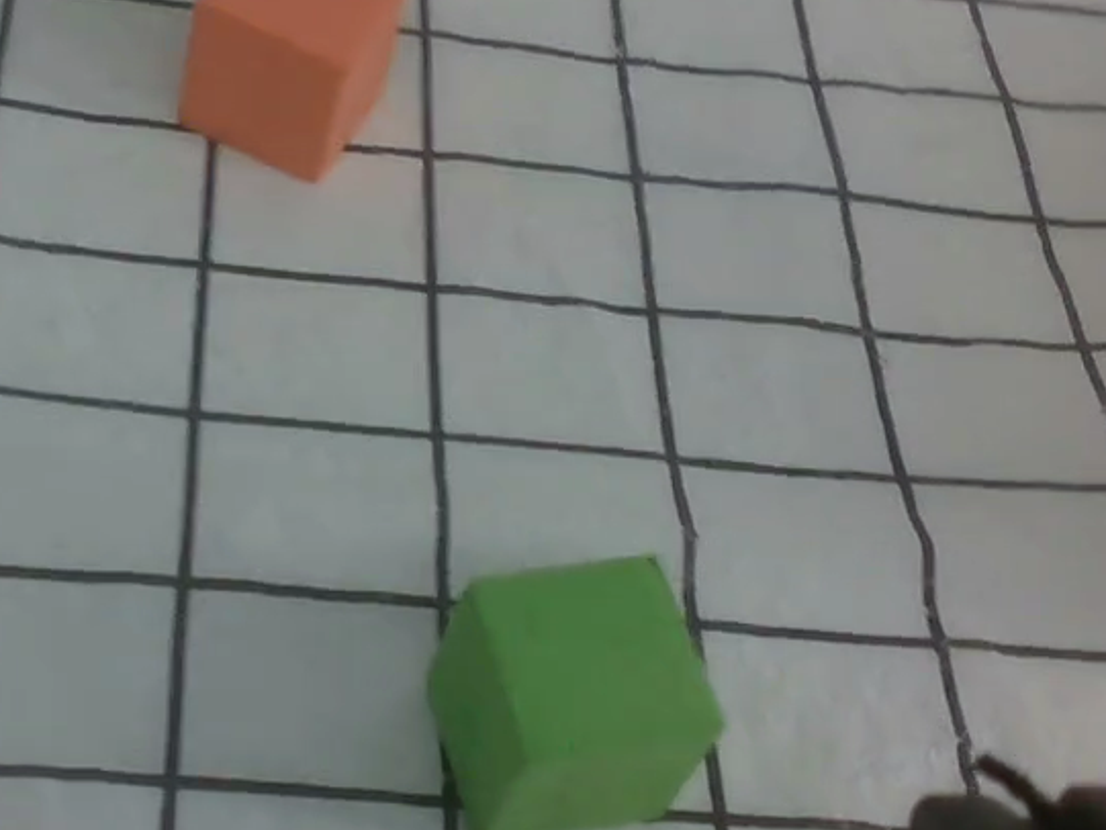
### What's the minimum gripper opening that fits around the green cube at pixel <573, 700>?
1.8 in

